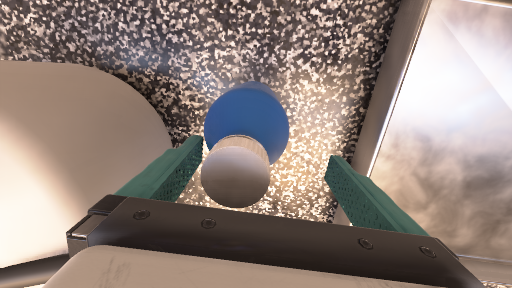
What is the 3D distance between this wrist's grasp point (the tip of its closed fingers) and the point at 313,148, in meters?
0.157

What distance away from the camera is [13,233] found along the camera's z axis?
12.4cm

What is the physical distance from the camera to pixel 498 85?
0.882ft

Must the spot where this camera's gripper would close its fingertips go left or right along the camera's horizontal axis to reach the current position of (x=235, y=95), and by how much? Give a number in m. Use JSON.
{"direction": "left", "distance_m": 0.023}

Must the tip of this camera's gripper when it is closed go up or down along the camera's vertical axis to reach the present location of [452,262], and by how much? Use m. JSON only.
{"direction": "down", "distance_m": 0.024}

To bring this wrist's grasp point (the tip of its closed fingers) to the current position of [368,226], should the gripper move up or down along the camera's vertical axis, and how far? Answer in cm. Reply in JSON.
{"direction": "down", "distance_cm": 3.3}

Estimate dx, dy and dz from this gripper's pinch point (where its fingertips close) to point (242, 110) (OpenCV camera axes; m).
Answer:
(-0.017, -0.034, -0.050)

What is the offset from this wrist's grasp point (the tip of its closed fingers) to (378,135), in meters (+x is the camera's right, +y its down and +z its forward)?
(0.139, -0.023, 0.067)

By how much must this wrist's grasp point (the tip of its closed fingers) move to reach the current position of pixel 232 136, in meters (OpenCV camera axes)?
(-0.020, -0.016, -0.081)

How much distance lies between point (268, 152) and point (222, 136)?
0.030 meters

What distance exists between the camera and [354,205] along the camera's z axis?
0.133 meters

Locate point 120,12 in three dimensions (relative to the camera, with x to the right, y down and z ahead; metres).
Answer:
(-0.173, -0.168, 0.268)

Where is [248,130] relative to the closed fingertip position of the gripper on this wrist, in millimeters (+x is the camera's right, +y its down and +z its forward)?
(-13, -20, -63)

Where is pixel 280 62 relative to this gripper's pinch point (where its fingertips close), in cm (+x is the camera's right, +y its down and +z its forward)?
(2.5, -12.2, 9.8)

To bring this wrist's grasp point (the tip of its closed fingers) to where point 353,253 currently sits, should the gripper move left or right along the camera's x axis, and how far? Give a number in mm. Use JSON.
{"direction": "right", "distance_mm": 21}

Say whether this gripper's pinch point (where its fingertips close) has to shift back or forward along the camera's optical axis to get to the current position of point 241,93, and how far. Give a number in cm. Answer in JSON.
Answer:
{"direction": "back", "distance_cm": 3.5}

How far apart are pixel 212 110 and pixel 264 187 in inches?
3.20

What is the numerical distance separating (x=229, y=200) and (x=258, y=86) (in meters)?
0.122

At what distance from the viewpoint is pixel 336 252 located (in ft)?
0.204

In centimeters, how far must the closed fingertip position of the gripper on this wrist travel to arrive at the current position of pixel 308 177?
17.5
